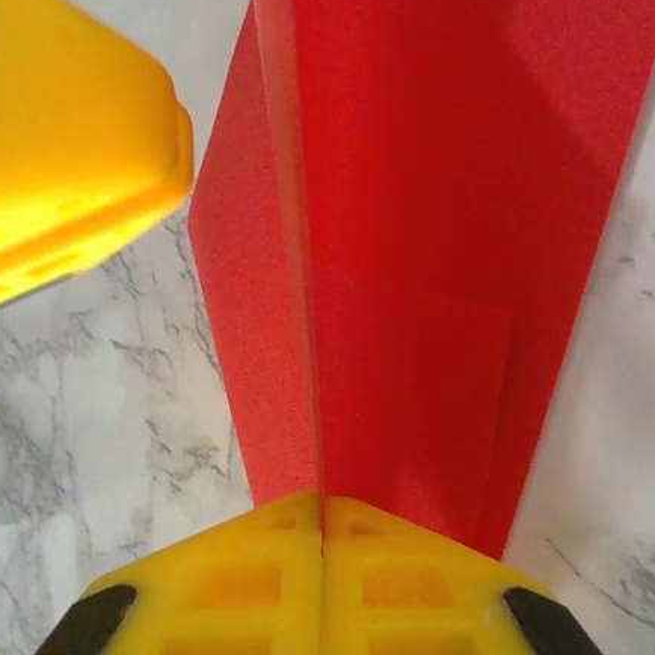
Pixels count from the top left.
Question: How far forward along the approach axis does the paper seen at x=441, y=157 sit relative to the gripper's fingertips?
Answer: Close to 1.1 inches.

Question: In the gripper frame, how far must I translate up or down so I'm aligned with the paper seen at x=441, y=157?
Answer: A correction of 2.0 inches up.

Question: Relative to the gripper, is the paper seen at x=441, y=157 on the left? (Y/N)
Answer: N

